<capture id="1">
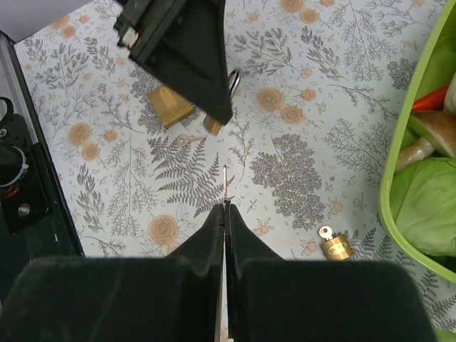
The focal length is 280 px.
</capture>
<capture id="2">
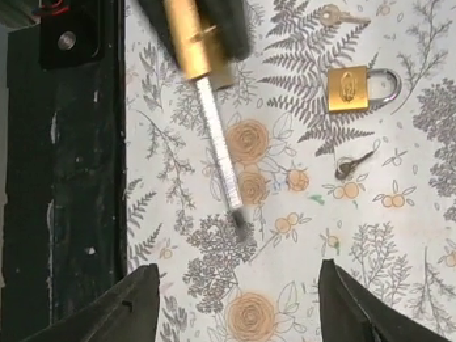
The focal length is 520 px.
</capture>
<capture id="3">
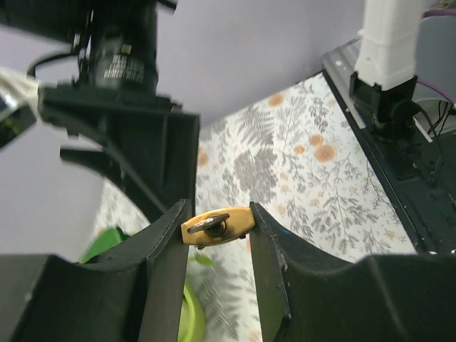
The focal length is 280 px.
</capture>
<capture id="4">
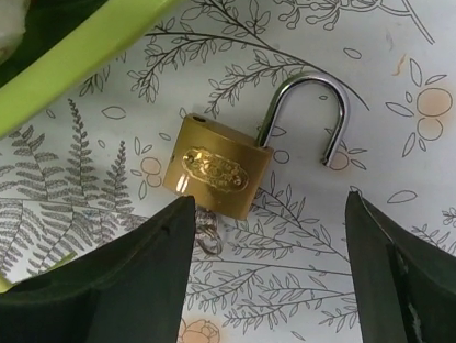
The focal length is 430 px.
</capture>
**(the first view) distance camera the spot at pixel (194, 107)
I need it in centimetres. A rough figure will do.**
42

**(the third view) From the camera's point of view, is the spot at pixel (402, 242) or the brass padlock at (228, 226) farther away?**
spot at pixel (402, 242)

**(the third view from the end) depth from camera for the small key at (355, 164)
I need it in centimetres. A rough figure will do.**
40

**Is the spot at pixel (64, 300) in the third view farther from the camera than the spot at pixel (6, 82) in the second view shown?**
no

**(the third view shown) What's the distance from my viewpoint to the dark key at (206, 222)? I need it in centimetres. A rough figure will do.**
11

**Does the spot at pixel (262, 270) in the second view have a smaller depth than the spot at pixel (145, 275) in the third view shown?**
no

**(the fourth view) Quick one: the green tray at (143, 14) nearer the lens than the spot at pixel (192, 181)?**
yes

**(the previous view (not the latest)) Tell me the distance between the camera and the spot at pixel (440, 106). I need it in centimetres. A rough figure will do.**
49

